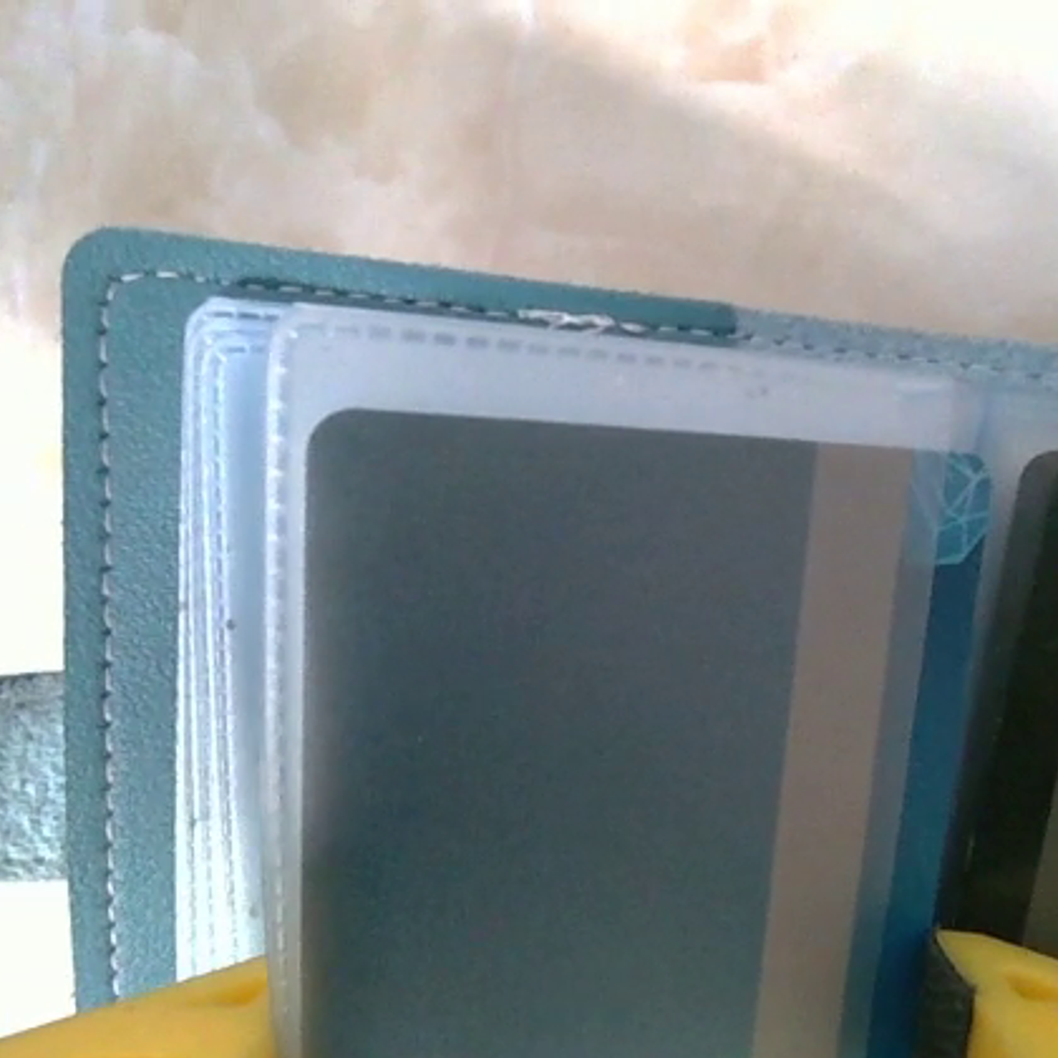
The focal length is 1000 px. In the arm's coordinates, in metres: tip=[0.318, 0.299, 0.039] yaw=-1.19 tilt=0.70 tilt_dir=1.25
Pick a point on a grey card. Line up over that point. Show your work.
Grey card: at (555, 807)
Where the gripper would land: (636, 989)
Gap right in the image ≈ 0.004 m
Gap up in the image ≈ 0.021 m
Image right, in the arm's axes = (cos(yaw), sin(yaw)) = (cos(-1.19), sin(-1.19)) = (0.372, -0.928)
Image up, in the arm's axes = (-sin(yaw), cos(yaw)) = (0.928, 0.372)
Move = gap right × image right + gap up × image up = 0.004 × (0.372, -0.928) + 0.021 × (0.928, 0.372) = (0.021, 0.004) m
Goal = tip + move = (0.318, 0.299) + (0.021, 0.004) = (0.339, 0.303) m
Distance to move = √(0.021² + 0.004²) = 0.021 m
Lined up to begin with (within 0.02 m)? 0.021 ≥ 0.02, so no
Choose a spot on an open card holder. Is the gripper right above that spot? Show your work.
Open card holder: at (139, 631)
Where the gripper would land: (636, 989)
Gap right in the image ≈ -0.036 m
Gap up in the image ≈ 0.034 m
Image right, in the arm's axes = (cos(yaw), sin(yaw)) = (cos(-1.19), sin(-1.19)) = (0.372, -0.928)
Image up, in the arm's axes = (-sin(yaw), cos(yaw)) = (0.928, 0.372)
Move = gap right × image right + gap up × image up = -0.036 × (0.372, -0.928) + 0.034 × (0.928, 0.372) = (0.018, 0.046) m
Goal = tip + move = (0.318, 0.299) + (0.018, 0.046) = (0.336, 0.345) m
Distance to move = √(0.018² + 0.046²) = 0.049 m
Lined up (within 0.02 m)? 0.049 ≥ 0.02, so no
